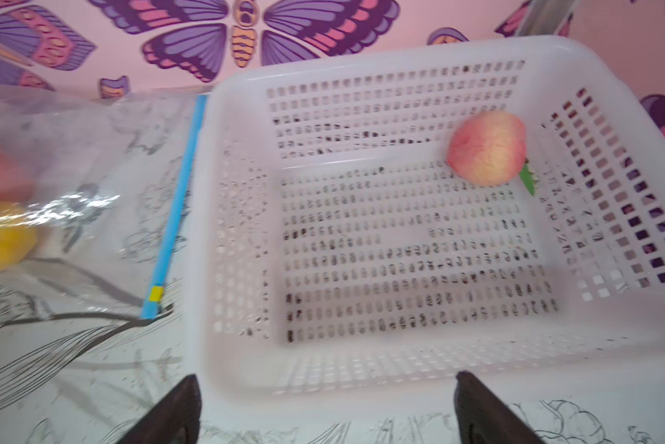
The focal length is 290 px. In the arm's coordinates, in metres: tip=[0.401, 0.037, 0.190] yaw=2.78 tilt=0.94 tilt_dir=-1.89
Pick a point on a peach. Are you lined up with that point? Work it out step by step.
Peach: pixel (486, 150)
Spot straight below the gripper: (336, 390)
Gap right in the image ≈ 0.142 m
Gap up in the image ≈ 0.188 m
Image right, in the arm's axes = (cos(yaw), sin(yaw)) = (cos(2.78), sin(2.78)) = (-0.935, 0.354)
Image up, in the arm's axes = (-sin(yaw), cos(yaw)) = (-0.354, -0.935)
Move = gap right × image right + gap up × image up = 0.142 × (-0.935, 0.354) + 0.188 × (-0.354, -0.935) = (-0.199, -0.126) m
Goal = tip + move = (0.401, 0.037) + (-0.199, -0.126) = (0.202, -0.089) m
Length of the move = √((-0.199)² + (-0.126)²) = 0.236 m
Lined up (within 0.02 m)? 0.236 ≥ 0.02, so no
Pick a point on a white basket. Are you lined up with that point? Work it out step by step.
White basket: pixel (374, 275)
Spot straight below the gripper: (336, 390)
Gap right in the image ≈ 0.037 m
Gap up in the image ≈ 0.095 m
Image right, in the arm's axes = (cos(yaw), sin(yaw)) = (cos(2.78), sin(2.78)) = (-0.935, 0.354)
Image up, in the arm's axes = (-sin(yaw), cos(yaw)) = (-0.354, -0.935)
Move = gap right × image right + gap up × image up = 0.037 × (-0.935, 0.354) + 0.095 × (-0.354, -0.935) = (-0.068, -0.076) m
Goal = tip + move = (0.401, 0.037) + (-0.068, -0.076) = (0.333, -0.039) m
Length of the move = √((-0.068)² + (-0.076)²) = 0.102 m
Lined up (within 0.02 m)? 0.102 ≥ 0.02, so no
